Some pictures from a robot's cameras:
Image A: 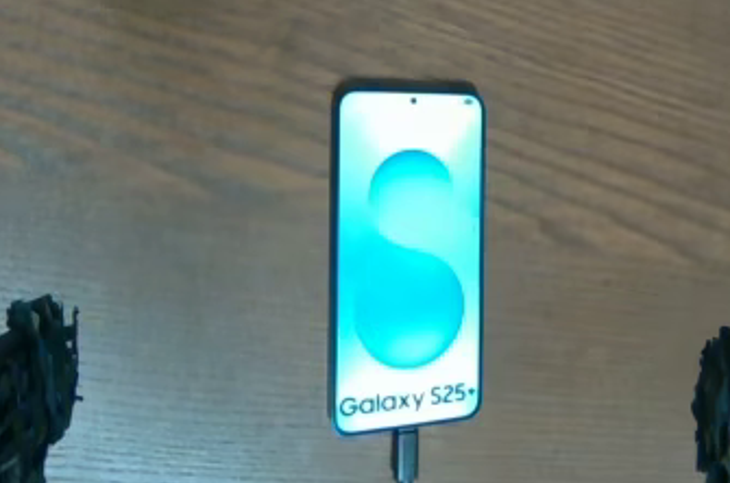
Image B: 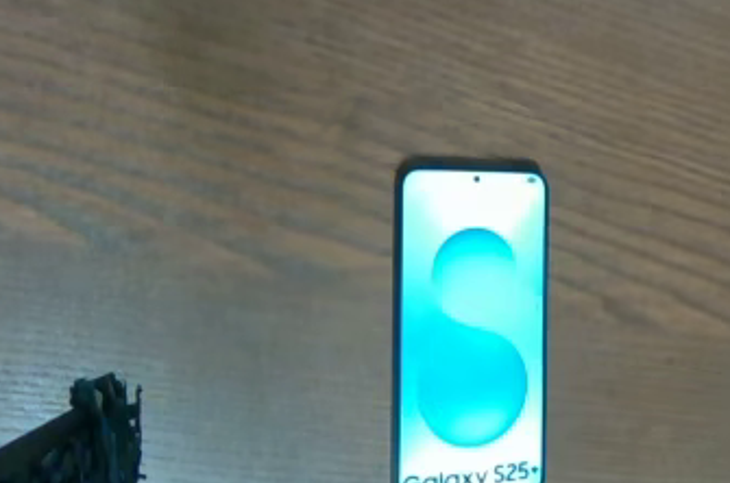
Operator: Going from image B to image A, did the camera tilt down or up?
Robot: down
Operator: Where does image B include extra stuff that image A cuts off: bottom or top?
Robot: top
